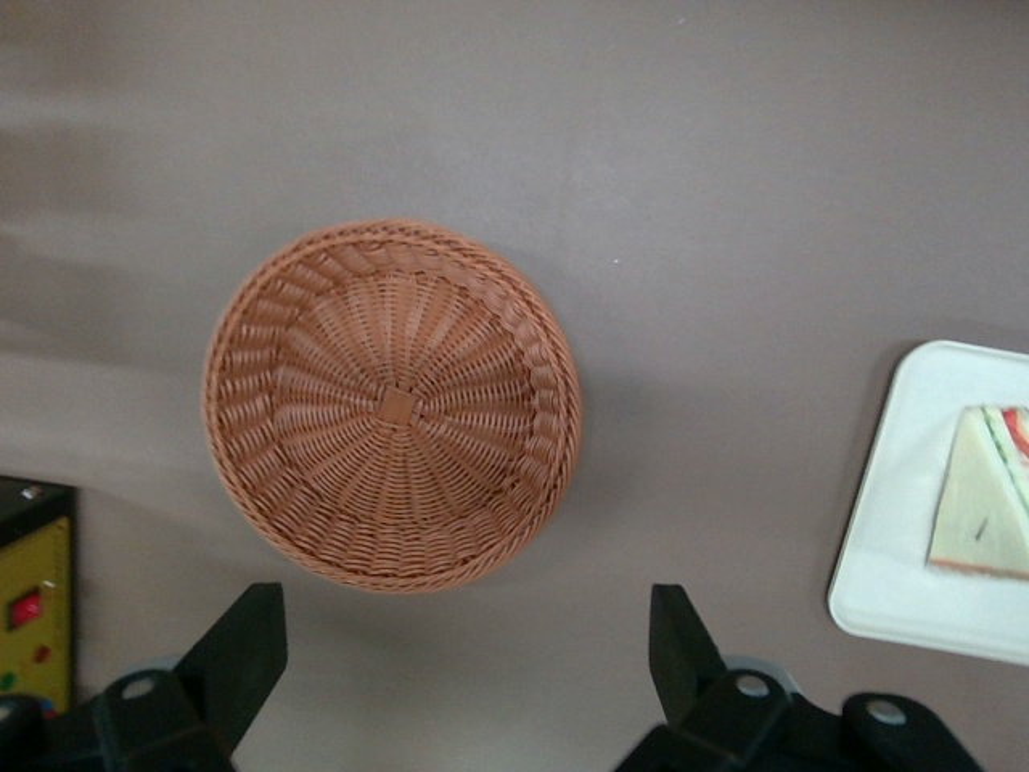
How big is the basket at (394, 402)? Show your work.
Real size: about 29.1 cm
Edges: (221, 320), (563, 491)
Apparent size = sqrt((563 - 221)^2 + (491 - 320)^2) = 382 px
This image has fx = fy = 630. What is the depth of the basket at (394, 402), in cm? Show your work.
Distance from the camera = focal length * real size / apparent size = 630 * 29.1 / 382 = 48.0 cm
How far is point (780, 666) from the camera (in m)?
0.568
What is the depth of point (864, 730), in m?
0.092
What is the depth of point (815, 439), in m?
0.527
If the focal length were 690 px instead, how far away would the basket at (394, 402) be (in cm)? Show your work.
Distance from the camera = focal length * real size / apparent size = 690 * 29.1 / 382 = 52.6 cm
